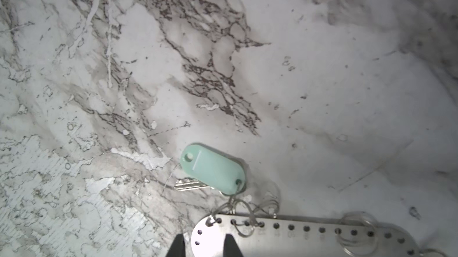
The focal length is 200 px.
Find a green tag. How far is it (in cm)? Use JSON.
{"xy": [206, 165], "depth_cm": 14.2}
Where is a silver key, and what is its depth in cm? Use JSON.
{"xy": [189, 183], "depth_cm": 14.7}
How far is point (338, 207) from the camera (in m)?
0.133
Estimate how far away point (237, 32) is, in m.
0.135
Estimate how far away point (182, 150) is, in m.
0.147
